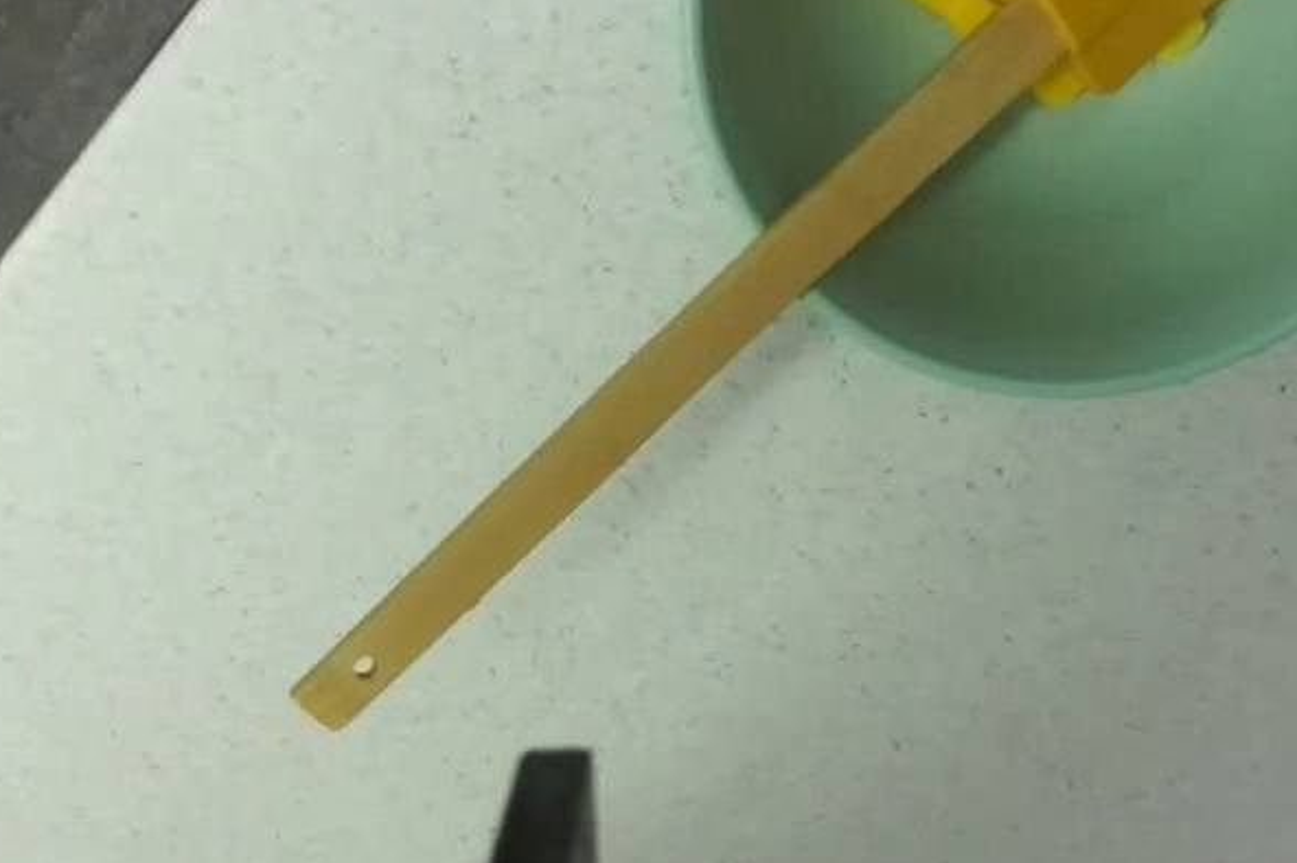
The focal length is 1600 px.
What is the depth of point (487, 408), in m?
0.485
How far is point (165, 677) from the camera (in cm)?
54.9
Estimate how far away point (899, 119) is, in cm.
35.4
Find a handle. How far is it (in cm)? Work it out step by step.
Pixel: (1011, 53)
Edge pixels: (305, 708), (1050, 16)
Span in the image = √((1050 - 305)² + (708 - 16)²) = 1017 px
Physical span ≈ 22.3 cm
Distance = focal length · physical span / span in the image = 1600 · 22.3 / 1017 = 35.1 cm
